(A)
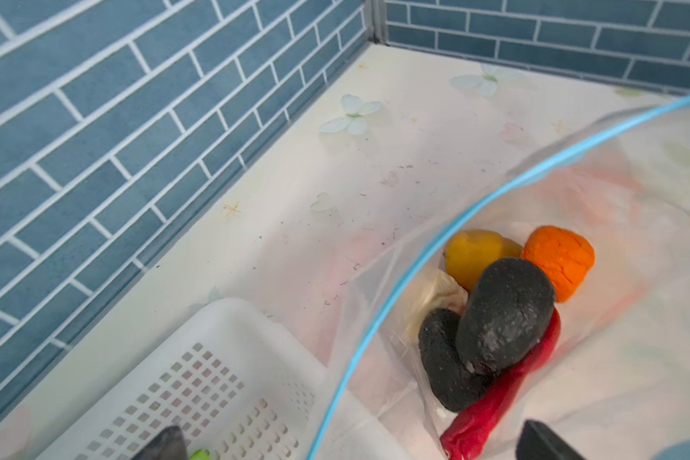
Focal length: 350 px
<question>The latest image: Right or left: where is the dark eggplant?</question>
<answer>right</answer>
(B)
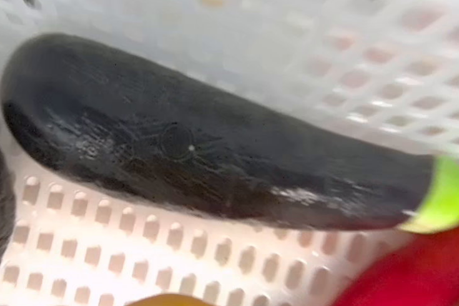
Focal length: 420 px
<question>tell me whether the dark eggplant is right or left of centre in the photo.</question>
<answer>left</answer>
